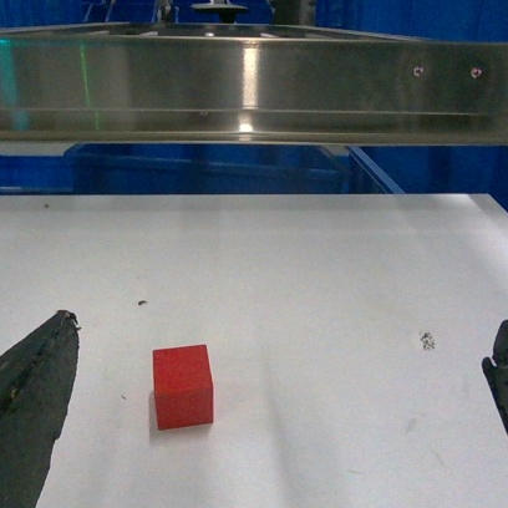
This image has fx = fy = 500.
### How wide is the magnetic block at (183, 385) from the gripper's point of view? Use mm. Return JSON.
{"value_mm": 34}

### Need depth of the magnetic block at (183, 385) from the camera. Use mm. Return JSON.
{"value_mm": 292}

